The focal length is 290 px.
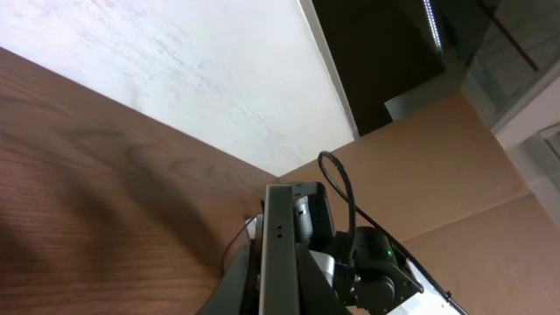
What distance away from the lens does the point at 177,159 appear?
60.9 centimetres

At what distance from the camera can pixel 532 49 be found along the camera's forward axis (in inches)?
85.80

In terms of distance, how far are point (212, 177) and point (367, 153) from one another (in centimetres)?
61.2

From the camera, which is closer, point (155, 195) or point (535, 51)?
point (155, 195)

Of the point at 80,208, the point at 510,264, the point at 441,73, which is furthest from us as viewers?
the point at 441,73

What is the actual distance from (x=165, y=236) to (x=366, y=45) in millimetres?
632

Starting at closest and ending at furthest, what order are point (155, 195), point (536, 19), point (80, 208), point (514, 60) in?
point (80, 208) < point (155, 195) < point (536, 19) < point (514, 60)

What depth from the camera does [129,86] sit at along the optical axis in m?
0.492

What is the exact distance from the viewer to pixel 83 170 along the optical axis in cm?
38.8

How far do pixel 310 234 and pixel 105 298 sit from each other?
262 mm

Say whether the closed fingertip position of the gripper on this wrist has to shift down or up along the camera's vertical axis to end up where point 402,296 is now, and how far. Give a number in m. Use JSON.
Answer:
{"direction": "down", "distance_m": 0.101}

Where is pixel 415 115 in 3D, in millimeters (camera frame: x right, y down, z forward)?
(478, -154, 1021)

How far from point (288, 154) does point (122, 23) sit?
70.7 cm

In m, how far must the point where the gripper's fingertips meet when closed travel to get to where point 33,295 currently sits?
0.320

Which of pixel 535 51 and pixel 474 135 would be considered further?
pixel 535 51

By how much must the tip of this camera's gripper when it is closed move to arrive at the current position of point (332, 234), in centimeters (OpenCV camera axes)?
(5.3, 4.6, 19.7)

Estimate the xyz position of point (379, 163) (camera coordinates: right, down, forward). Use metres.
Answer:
(0.354, 0.020, 1.039)

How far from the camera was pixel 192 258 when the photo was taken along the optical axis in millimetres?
514

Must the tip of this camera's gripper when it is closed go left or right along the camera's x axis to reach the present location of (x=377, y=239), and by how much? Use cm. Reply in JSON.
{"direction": "right", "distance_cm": 10.5}

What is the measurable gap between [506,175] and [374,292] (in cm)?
85.8

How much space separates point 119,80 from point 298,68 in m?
0.346

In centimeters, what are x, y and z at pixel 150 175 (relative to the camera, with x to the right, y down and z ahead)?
(-23.7, 3.2, 51.0)

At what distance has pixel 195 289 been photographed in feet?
1.586

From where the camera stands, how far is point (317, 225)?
0.287 metres

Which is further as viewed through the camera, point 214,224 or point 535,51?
point 535,51

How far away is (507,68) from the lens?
2.418 meters

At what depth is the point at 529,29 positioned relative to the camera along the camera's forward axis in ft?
7.010
